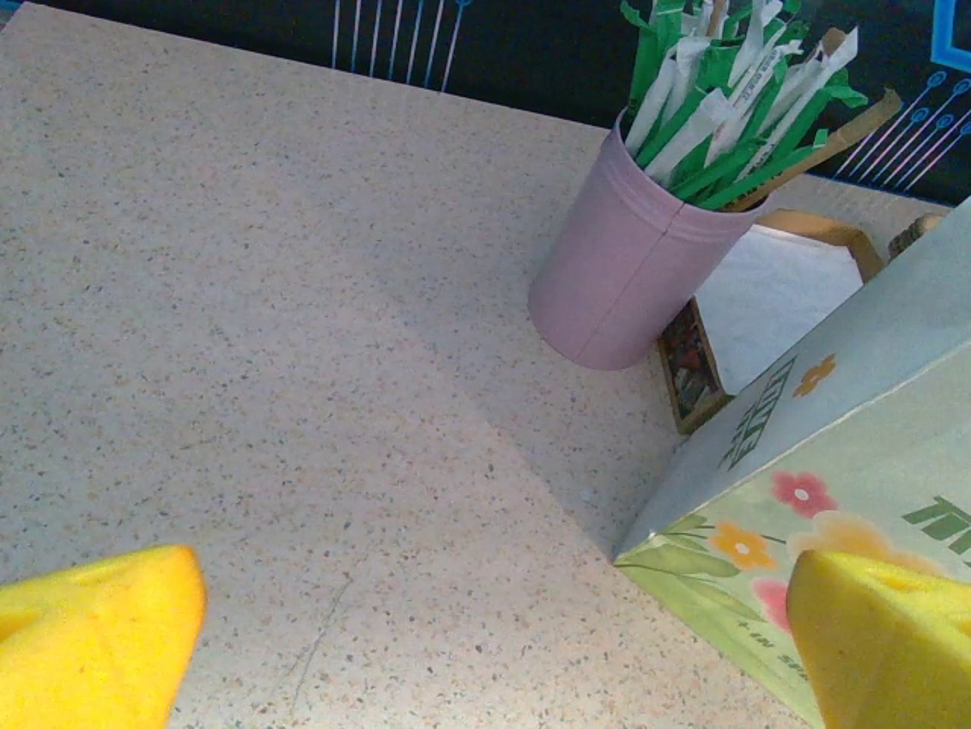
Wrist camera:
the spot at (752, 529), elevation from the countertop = 11 cm.
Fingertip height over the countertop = 24 cm.
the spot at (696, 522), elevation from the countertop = 9 cm.
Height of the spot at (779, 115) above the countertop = 19 cm.
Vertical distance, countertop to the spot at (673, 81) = 20 cm.
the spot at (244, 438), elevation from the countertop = 0 cm.
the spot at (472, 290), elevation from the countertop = 0 cm.
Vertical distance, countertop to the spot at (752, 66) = 22 cm.
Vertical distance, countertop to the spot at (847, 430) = 19 cm.
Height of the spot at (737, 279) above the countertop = 3 cm.
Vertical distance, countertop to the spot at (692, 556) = 6 cm.
